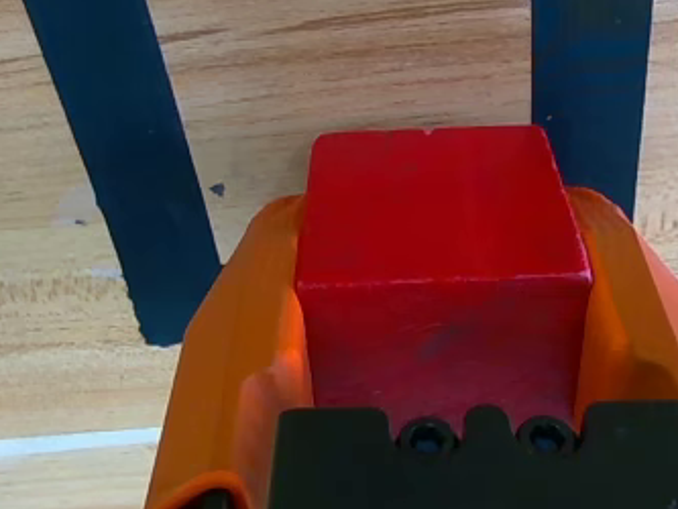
**What's the length of the vector from the red cube at x=436, y=261 to the spot at x=359, y=70, in m? A rough figure will do.**
0.04 m.

**What's the length of the vector from the spot at x=332, y=281 to the spot at x=153, y=391, in m? A rough figure will do.**
0.09 m.

**What's the length of the vector from the spot at x=569, y=98 to the spot at x=503, y=229, in m? A rough figure will do.**
0.04 m.

**What's the length of the vector from the spot at x=503, y=245 to the spot at x=176, y=383, in m? A rough figure will do.**
0.05 m.

**From this vantage point, how far off is the spot at x=176, y=383, in m? A rough figure will do.**
0.10 m.

